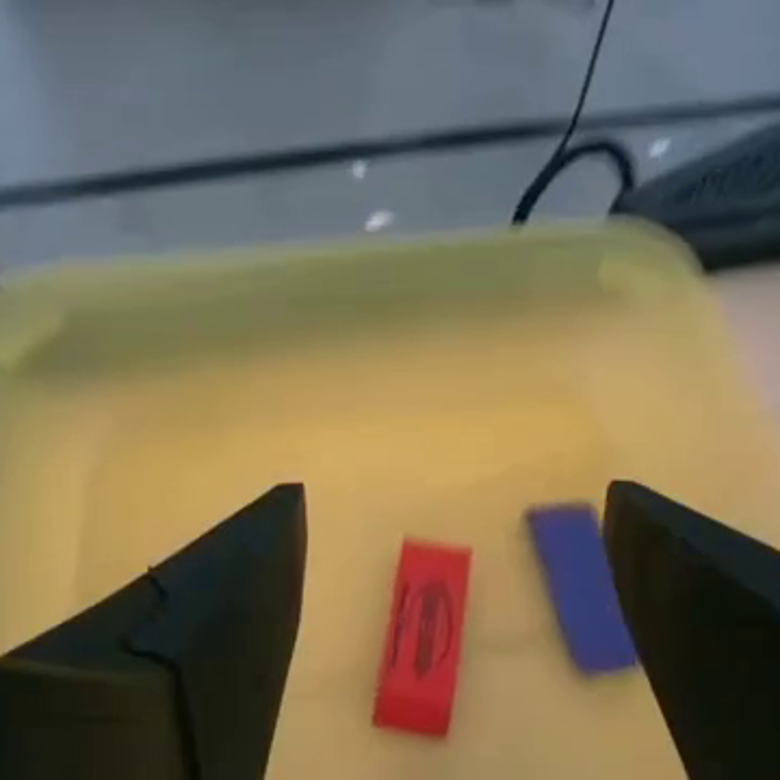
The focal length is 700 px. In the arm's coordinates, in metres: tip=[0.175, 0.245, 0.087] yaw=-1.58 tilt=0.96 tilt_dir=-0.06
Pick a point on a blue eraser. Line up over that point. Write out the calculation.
Blue eraser: pixel (575, 586)
Spot straight below the gripper: (410, 668)
Gap right in the image ≈ 0.049 m
Gap up in the image ≈ 0.024 m
Image right, in the arm's axes = (cos(yaw), sin(yaw)) = (cos(-1.58), sin(-1.58)) = (-0.009, -1.000)
Image up, in the arm's axes = (-sin(yaw), cos(yaw)) = (1.000, -0.009)
Move = gap right × image right + gap up × image up = 0.049 × (-0.009, -1.000) + 0.024 × (1.000, -0.009) = (0.024, -0.049) m
Target = tip + move = (0.175, 0.245) + (0.024, -0.049) = (0.199, 0.196) m
Distance to move = √(0.024² + (-0.049)²) = 0.055 m
Lined up before the move (within 0.02 m)? 0.055 ≥ 0.02, so no
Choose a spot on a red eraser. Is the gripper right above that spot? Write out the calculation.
Red eraser: pixel (427, 635)
Spot straight below the gripper: (410, 668)
Gap right in the image ≈ 0.005 m
Gap up in the image ≈ 0.009 m
Image right, in the arm's axes = (cos(yaw), sin(yaw)) = (cos(-1.58), sin(-1.58)) = (-0.009, -1.000)
Image up, in the arm's axes = (-sin(yaw), cos(yaw)) = (1.000, -0.009)
Move = gap right × image right + gap up × image up = 0.005 × (-0.009, -1.000) + 0.009 × (1.000, -0.009) = (0.009, -0.005) m
Target = tip + move = (0.175, 0.245) + (0.009, -0.005) = (0.184, 0.240) m
Distance to move = √(0.009² + (-0.005)²) = 0.010 m
Lined up (within 0.02 m)? 0.010 < 0.02, so yes
